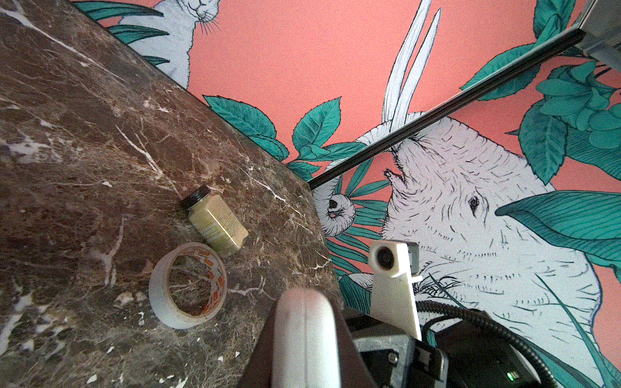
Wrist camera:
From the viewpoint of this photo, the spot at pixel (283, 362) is 60 mm away.
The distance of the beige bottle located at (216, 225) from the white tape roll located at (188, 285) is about 80 mm.
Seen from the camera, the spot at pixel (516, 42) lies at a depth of 651 mm.
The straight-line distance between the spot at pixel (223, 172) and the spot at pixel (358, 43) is 433 mm.
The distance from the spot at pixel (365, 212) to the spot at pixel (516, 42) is 662 mm.
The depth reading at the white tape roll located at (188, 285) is 283 mm.
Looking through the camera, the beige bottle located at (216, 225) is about 319 mm away.
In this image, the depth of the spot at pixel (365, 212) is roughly 817 mm.
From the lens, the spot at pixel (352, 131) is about 774 mm away.
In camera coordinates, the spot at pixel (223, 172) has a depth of 446 mm.
